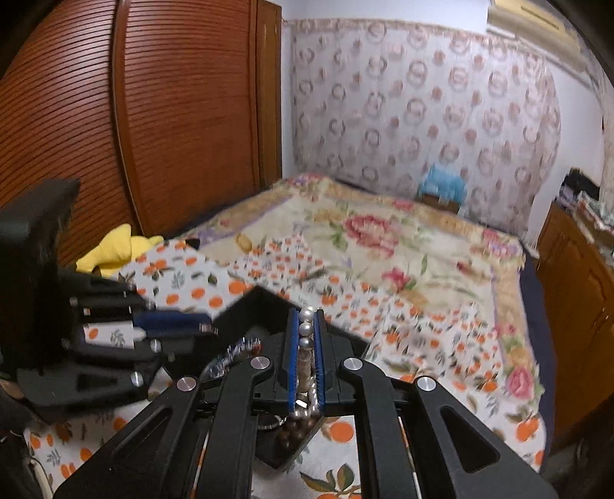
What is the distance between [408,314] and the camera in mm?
592

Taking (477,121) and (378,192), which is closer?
(477,121)

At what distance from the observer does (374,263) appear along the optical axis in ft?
2.62

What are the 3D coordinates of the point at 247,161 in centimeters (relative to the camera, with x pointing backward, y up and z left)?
(-116.8, 52.2, 31.3)

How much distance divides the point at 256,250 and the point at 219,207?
38.6cm

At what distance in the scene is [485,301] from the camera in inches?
24.86

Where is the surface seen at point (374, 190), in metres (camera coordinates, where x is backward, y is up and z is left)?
(-1.941, 0.599, -0.596)

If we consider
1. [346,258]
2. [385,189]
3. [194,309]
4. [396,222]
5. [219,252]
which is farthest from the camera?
[385,189]

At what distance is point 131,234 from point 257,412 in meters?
0.99

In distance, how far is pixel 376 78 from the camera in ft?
4.54

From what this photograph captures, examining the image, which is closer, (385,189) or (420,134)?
(420,134)

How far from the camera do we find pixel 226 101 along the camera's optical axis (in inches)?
34.72

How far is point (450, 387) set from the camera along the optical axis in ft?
0.61

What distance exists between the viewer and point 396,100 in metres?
1.42

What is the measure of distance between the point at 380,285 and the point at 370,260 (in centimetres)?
12.7

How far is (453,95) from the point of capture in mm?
1164

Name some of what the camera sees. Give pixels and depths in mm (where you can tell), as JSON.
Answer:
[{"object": "box", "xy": [252, 306], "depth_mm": 240}, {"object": "slatted wardrobe", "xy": [153, 115], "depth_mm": 623}, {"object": "pearl necklace", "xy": [305, 329]}]

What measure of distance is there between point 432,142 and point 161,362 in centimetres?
197.2
